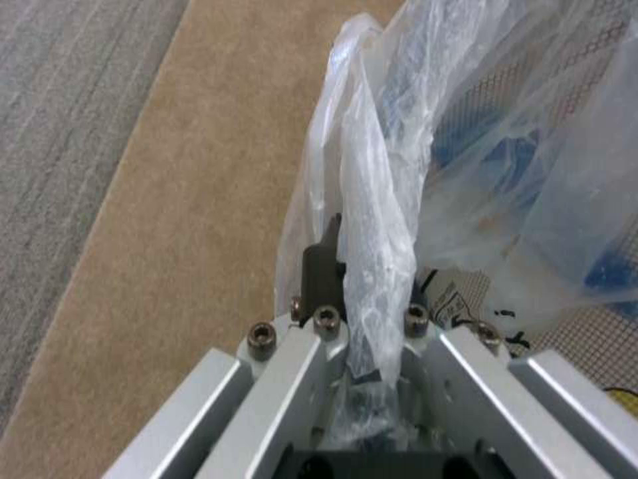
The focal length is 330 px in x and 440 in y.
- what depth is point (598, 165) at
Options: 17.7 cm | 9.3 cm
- 17.7 cm
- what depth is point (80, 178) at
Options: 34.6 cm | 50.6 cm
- 50.6 cm
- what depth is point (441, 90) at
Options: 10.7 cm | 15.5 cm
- 10.7 cm
